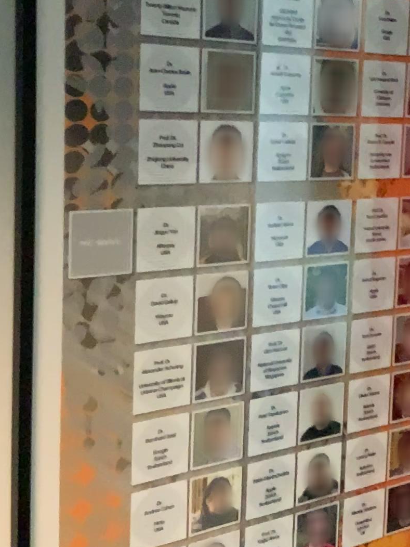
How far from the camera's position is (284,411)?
1054mm

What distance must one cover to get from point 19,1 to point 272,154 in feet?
1.09

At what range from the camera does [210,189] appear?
0.94 metres

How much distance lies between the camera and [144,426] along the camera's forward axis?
962 mm

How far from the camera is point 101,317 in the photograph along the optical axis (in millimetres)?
909

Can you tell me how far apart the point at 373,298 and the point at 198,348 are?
26cm

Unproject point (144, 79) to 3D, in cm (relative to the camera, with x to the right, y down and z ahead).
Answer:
(-7, -21, 88)

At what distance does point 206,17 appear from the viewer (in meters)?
0.90

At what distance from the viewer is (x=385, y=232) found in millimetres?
1081

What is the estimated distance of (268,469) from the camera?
106cm

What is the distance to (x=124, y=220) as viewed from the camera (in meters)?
0.90

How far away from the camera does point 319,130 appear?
1.00 metres

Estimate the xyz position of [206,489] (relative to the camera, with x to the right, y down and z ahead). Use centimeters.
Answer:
(0, 25, 102)

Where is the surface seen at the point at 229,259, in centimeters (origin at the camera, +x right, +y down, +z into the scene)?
(3, -2, 97)
